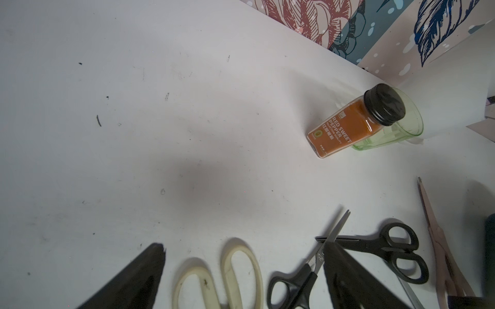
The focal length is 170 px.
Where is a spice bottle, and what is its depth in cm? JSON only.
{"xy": [373, 111], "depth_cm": 18.2}
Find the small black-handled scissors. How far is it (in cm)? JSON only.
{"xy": [390, 250], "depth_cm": 23.9}
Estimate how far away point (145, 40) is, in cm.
23.8
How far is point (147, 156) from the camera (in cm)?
18.7
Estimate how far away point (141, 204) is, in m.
0.17
